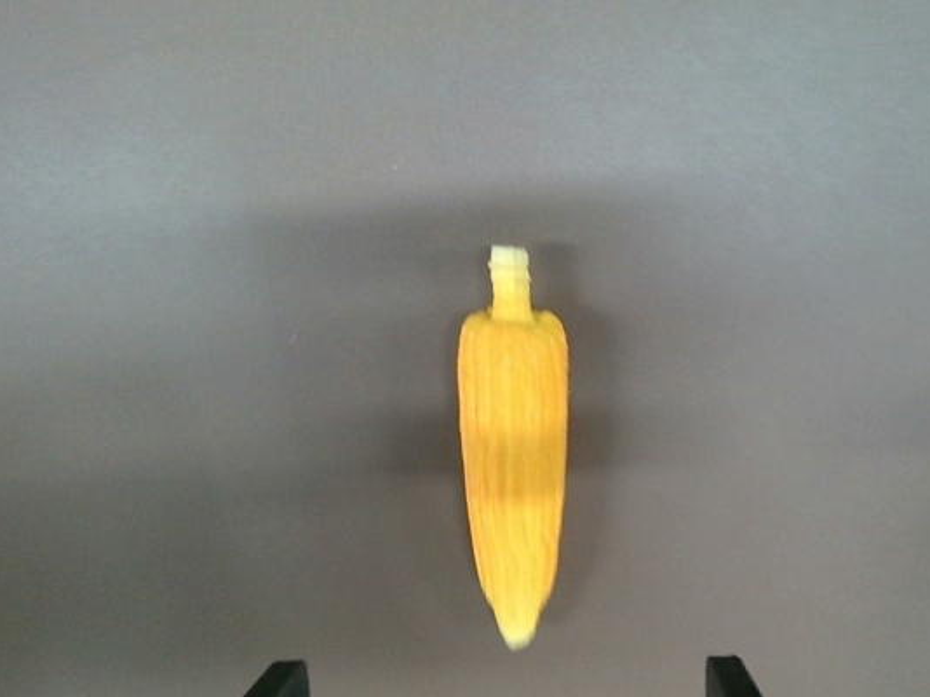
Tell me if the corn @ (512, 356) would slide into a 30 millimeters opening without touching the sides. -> No
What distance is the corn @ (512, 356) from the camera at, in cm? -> 29.6 centimeters
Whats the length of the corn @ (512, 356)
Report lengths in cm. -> 20.6 centimeters
